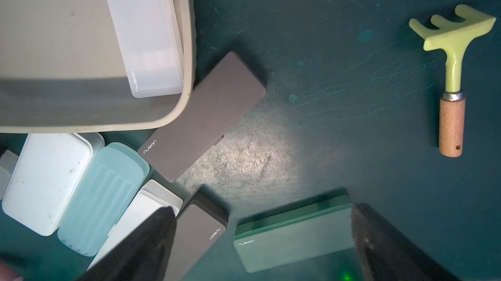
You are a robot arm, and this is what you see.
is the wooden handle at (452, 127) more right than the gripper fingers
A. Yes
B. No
A
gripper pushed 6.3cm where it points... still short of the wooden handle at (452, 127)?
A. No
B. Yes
B
